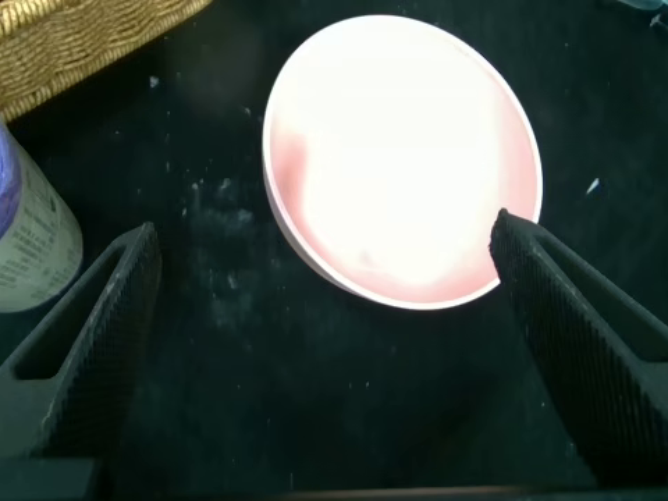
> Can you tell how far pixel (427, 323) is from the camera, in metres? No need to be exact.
around 0.29 m
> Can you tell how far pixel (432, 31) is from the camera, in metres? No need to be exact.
around 0.24 m
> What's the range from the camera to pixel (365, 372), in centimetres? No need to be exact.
around 27 cm
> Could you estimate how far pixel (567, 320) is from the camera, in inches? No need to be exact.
around 4 in
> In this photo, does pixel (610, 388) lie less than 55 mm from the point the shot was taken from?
no
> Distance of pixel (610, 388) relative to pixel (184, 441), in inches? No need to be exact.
around 8 in
